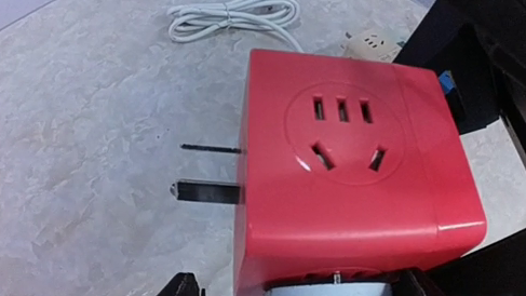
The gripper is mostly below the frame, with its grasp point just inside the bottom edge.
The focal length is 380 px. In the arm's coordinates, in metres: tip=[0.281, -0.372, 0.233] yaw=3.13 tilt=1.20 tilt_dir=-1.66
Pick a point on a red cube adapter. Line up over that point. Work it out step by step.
Red cube adapter: pixel (355, 179)
Going straight down, the gripper lands at: (298, 289)
Gap right in the picture ≈ 0.008 m
Gap up in the picture ≈ 0.017 m
Picture right, in the arm's axes = (cos(yaw), sin(yaw)) = (cos(3.13), sin(3.13)) = (-1.000, 0.012)
Picture up, in the arm's axes = (-sin(yaw), cos(yaw)) = (-0.012, -1.000)
Move = gap right · picture right + gap up · picture up = 0.008 · (-1.000, 0.012) + 0.017 · (-0.012, -1.000) = (-0.008, -0.017) m
New position = tip + move = (0.281, -0.372) + (-0.008, -0.017) = (0.273, -0.389) m
Length of the move = √((-0.008)² + (-0.017)²) = 0.019 m
Lined up before moving (within 0.02 m)? 0.019 < 0.02, so yes
